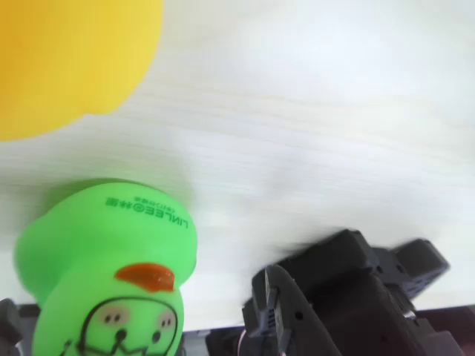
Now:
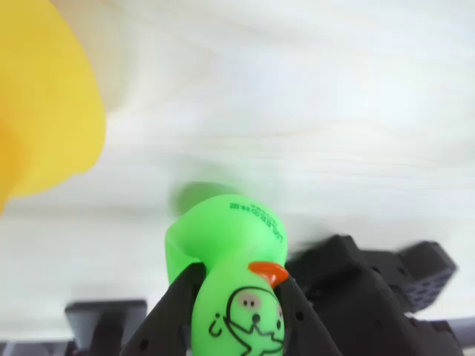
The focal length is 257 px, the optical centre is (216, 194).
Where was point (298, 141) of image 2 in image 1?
[333, 119]
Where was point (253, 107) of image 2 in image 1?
[298, 71]
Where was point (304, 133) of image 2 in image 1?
[341, 112]
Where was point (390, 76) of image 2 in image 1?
[432, 67]
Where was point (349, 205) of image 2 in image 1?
[361, 198]
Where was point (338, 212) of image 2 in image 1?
[349, 203]
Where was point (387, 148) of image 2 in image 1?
[410, 143]
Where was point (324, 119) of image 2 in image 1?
[364, 100]
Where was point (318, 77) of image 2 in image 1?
[371, 50]
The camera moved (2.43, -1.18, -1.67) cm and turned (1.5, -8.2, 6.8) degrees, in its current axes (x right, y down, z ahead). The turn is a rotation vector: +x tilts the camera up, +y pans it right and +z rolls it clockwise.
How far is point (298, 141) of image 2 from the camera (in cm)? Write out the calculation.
Match in image 1: (333, 119)
Lens distortion: small
Without the rotation = (333, 119) rotated by (-1.5, 8.2, -6.8) degrees = (369, 104)
Disparity in x = 369 − 298 = 71 px
Pixels from centre = 369 − 216 = 153 px
Depth = (focal length × move right − pixels from centre × move ahead) / disparity = (257 × 2.43 − 153 × (-1.67)) / 71 = (624.51 − (-255.51)) / 71 = 880.02 / 71 = 12.4 cm
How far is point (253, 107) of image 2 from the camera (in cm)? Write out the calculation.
Match in image 1: (298, 71)
Lens distortion: small
Without the rotation = (298, 71) rotated by (-1.5, 8.2, -6.8) degrees = (323, 61)
Disparity in x = 323 − 253 = 70 px
Pixels from centre = 323 − 216 = 107 px
Depth = (focal length × move right − pixels from centre × move ahead) / disparity = (257 × 2.43 − 107 × (-1.67)) / 70 = (624.51 − (-178.69)) / 70 = 803.2 / 70 = 11.5 cm
